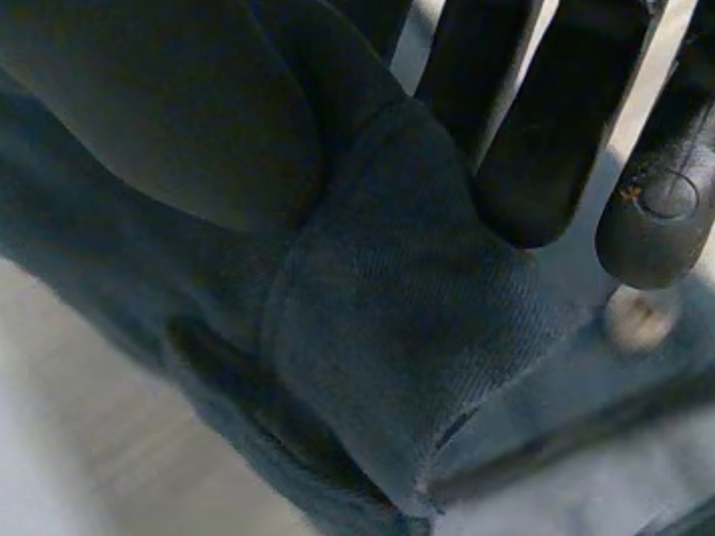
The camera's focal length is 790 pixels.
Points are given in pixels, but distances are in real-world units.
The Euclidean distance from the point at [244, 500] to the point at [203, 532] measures 1.4 inches.
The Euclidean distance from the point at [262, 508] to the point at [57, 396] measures 7.4 inches.
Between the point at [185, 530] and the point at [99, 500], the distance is 2.9 inches.
